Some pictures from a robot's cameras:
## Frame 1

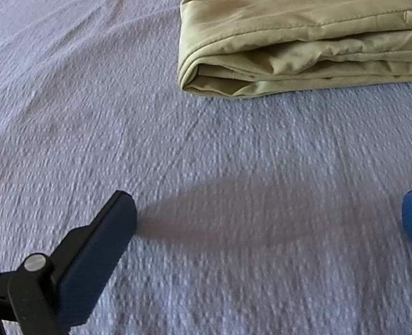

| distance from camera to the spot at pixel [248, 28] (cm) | 13.2 |
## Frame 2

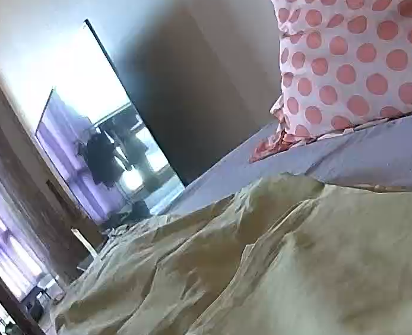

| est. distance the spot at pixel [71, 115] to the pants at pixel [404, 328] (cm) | 144.8 |
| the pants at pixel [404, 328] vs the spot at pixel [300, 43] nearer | pants at pixel [404, 328] |
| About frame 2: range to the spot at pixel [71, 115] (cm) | 140.7 |
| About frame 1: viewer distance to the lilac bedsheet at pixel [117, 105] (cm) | 16.3 |
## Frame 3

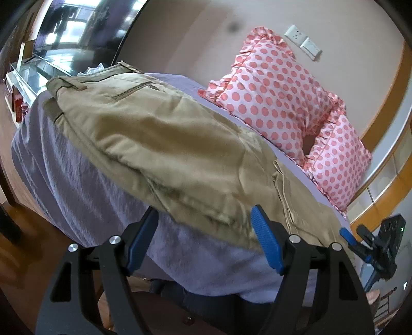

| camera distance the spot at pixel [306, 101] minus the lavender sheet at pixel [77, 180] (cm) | 36.7 |
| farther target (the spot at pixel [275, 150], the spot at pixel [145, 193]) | spot at pixel [275, 150] |
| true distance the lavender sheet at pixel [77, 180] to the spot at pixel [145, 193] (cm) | 9.2 |
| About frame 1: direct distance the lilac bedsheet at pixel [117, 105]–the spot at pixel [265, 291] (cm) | 11.6 |
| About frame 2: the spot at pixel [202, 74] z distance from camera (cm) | 97.2 |
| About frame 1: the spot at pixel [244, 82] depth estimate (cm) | 15.1 |
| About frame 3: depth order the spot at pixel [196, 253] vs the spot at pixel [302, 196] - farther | spot at pixel [302, 196] |
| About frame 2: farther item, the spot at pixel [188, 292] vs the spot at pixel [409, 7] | spot at pixel [409, 7] |
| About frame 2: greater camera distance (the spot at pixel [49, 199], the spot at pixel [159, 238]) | spot at pixel [49, 199] |
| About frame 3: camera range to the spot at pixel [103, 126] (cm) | 10.2 |
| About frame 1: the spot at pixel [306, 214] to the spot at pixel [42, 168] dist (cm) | 12.5 |
